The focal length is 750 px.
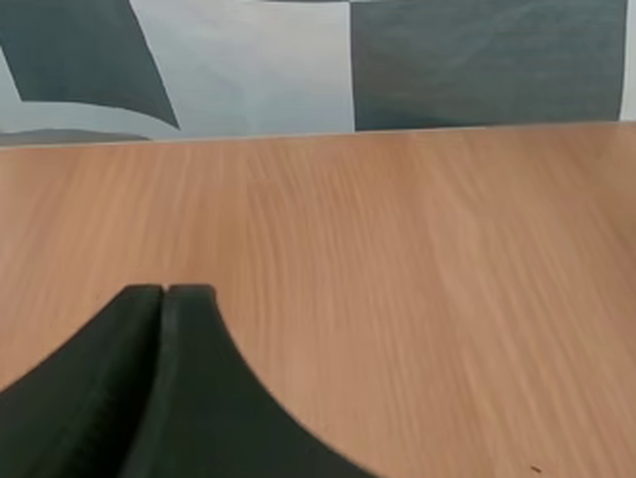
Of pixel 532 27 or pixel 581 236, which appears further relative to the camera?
pixel 532 27

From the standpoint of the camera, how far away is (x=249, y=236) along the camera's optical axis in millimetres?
371

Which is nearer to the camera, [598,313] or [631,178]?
[598,313]

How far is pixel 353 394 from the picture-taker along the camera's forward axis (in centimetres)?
29.2

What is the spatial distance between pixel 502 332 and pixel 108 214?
0.667 ft

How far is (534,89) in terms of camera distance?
0.439m

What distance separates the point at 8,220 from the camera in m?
0.384

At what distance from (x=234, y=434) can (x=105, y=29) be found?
40.2 centimetres

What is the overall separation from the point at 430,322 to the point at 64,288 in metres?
0.165

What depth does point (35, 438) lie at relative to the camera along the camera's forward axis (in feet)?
0.242

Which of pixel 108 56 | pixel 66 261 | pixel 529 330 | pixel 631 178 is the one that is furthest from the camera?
pixel 108 56

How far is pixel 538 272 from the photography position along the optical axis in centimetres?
34.4

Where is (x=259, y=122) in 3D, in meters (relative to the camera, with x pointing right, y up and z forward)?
(-0.037, 0.072, 0.455)

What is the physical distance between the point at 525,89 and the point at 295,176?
144mm

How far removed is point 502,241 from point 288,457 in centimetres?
30.4

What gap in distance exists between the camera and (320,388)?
29.4cm

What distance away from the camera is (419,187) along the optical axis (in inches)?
15.76

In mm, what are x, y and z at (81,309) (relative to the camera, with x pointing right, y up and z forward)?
(-106, -31, 331)

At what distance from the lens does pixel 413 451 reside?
271 millimetres

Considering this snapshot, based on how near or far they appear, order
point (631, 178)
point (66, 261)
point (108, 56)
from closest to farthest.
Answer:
1. point (66, 261)
2. point (631, 178)
3. point (108, 56)

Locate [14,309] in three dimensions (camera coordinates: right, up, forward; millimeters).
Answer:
(-137, -32, 331)

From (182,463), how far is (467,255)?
0.975 feet

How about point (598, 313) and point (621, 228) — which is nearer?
point (598, 313)
